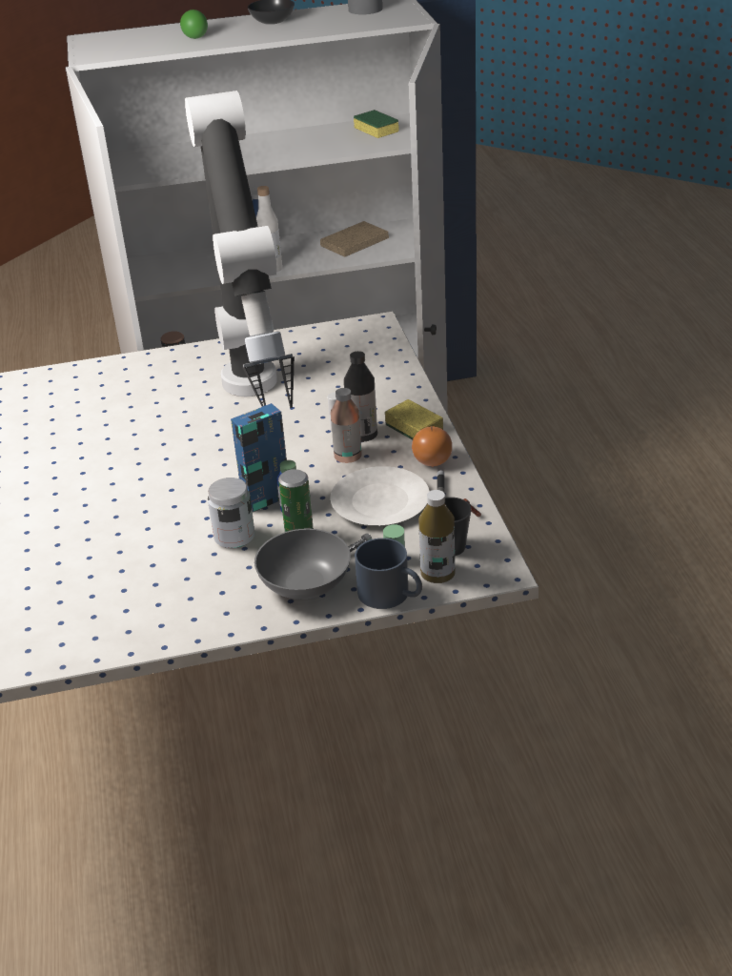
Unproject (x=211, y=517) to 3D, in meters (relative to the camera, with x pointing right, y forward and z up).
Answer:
(-0.281, 2.279, -0.053)

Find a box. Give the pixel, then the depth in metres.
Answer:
[259,453], 2.327 metres

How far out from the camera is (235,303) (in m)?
2.62

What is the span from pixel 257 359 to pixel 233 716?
0.99 metres

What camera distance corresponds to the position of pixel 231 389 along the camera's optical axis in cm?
272.6

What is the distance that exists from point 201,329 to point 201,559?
61.30 inches

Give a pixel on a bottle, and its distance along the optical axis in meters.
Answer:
[362,395], 2.496 meters

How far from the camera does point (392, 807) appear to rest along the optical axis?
2701 millimetres

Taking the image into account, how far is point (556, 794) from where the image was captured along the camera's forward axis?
2706 millimetres

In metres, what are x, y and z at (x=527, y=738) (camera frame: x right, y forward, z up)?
(0.365, 2.840, -0.565)

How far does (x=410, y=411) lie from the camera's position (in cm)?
258.3

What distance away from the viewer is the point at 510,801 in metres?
2.70

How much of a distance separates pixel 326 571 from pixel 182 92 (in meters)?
1.66

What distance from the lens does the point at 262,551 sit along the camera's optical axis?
2.21 meters

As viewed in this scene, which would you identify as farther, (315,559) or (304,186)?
(304,186)

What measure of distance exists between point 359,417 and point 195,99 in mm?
689

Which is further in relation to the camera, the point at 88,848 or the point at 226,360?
the point at 226,360

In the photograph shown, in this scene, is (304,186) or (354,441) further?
(304,186)

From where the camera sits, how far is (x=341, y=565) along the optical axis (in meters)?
2.21
